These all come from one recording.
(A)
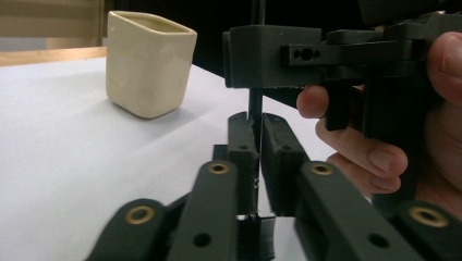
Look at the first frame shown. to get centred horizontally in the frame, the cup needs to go right.
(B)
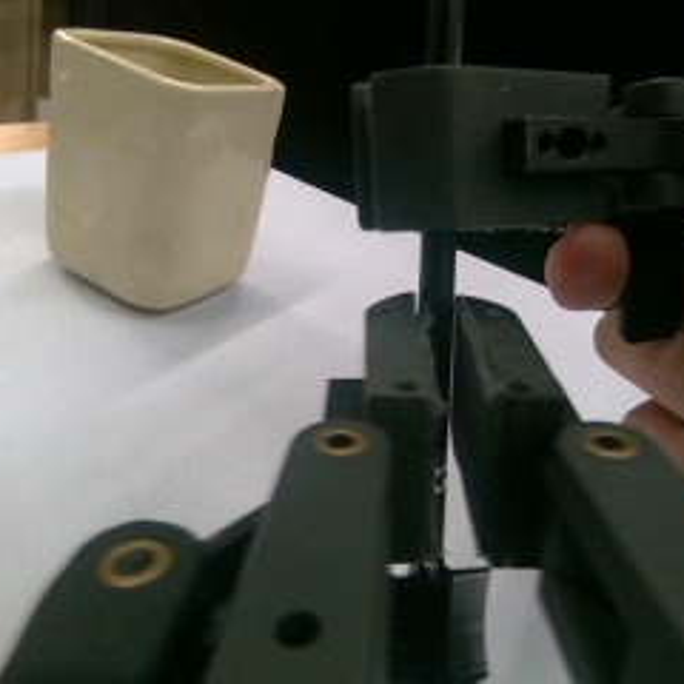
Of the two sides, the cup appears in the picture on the left.
